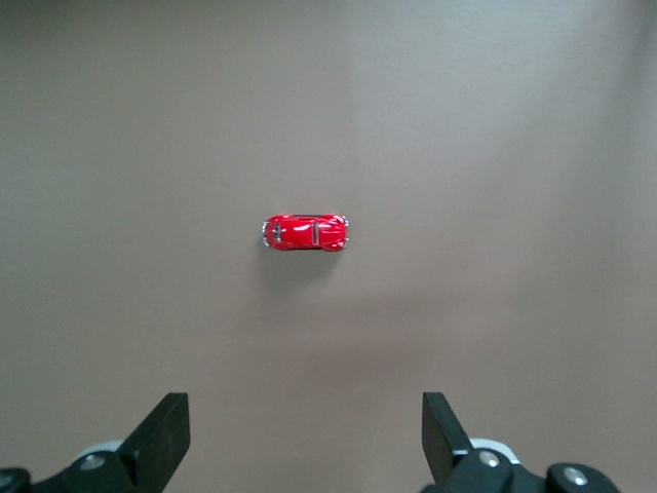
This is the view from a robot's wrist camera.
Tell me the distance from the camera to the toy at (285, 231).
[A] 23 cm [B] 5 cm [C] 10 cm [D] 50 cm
[D] 50 cm
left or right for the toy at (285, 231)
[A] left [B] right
[A] left
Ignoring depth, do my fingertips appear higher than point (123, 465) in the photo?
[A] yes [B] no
[A] yes
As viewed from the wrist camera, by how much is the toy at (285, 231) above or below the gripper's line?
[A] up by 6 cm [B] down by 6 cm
[A] up by 6 cm
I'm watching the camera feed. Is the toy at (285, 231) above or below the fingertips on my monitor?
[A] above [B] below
[A] above
